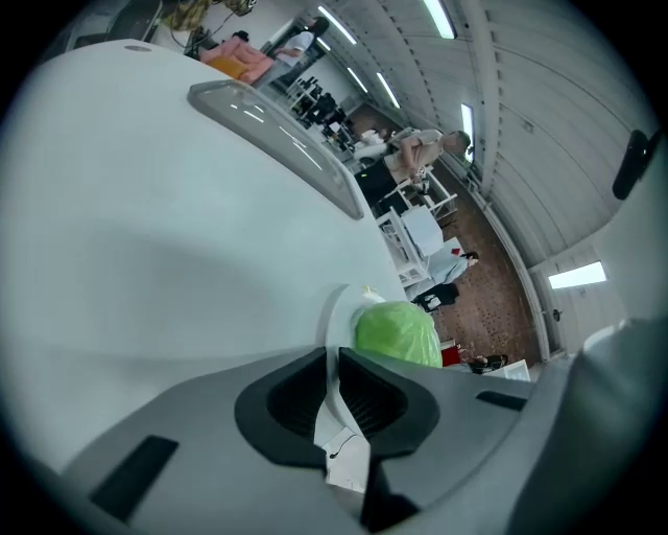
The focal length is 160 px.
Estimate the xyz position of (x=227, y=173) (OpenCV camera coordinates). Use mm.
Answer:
(-92, -83, 110)

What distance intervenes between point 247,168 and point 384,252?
341mm

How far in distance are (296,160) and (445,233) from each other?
13.355 ft

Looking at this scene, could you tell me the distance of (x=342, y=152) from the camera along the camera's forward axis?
9.274ft

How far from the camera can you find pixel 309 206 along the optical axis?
0.194 m

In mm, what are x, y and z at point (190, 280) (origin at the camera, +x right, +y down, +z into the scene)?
(-75, 6, 67)

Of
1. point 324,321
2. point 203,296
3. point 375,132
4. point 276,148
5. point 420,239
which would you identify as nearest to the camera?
point 203,296

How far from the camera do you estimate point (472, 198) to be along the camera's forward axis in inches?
112.40

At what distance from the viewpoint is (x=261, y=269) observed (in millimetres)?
105

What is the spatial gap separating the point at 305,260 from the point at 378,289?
0.153 m

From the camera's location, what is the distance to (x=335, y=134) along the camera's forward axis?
2.757 metres

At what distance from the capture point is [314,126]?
2.702 metres

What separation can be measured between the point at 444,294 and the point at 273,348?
146.83 inches

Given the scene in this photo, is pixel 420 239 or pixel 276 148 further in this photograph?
pixel 420 239

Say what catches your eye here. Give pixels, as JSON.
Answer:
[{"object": "cabbage", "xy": [397, 335]}]

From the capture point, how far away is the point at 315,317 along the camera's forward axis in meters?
0.124

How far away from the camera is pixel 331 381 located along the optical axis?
10.2 cm

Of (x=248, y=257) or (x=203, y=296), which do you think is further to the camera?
(x=248, y=257)
